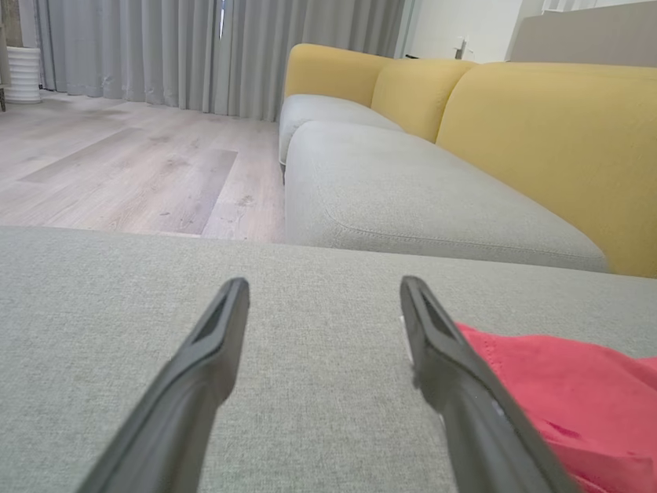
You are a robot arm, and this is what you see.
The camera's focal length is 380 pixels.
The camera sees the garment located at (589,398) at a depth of 0.2 meters.
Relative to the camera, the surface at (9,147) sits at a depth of 1.7 meters.
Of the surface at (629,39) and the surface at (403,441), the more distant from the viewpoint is the surface at (629,39).
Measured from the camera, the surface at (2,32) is 2.2 meters away.
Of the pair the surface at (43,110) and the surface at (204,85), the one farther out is the surface at (204,85).
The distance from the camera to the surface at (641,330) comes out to 0.3 meters.
